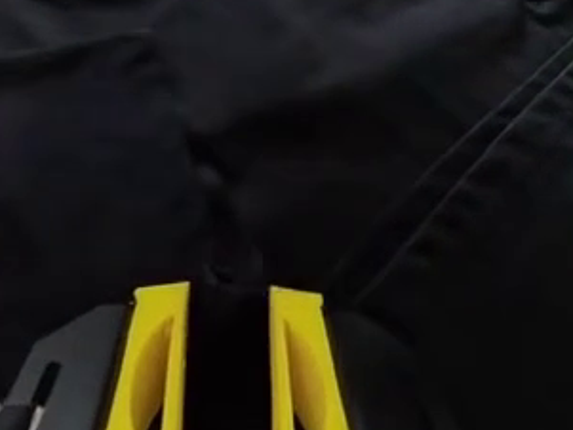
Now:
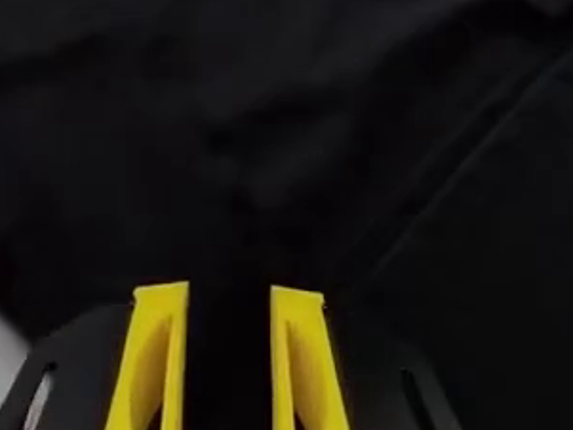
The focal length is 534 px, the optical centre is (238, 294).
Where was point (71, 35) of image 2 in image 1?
[55, 47]
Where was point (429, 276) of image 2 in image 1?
[442, 295]
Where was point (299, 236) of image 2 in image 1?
[284, 253]
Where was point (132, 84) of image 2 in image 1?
[115, 93]
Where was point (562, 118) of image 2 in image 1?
[563, 140]
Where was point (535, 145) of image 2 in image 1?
[540, 164]
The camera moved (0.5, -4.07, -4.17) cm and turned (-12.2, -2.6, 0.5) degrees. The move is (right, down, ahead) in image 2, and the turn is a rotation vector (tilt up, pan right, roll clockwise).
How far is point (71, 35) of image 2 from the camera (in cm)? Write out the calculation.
In image 1: (55, 47)
Lens distortion: too large to triangulate
Estimated depth ≈ 27.9 cm
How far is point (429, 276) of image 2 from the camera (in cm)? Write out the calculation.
In image 1: (442, 295)
Lens distortion: too large to triangulate
Estimated depth ≈ 26.8 cm
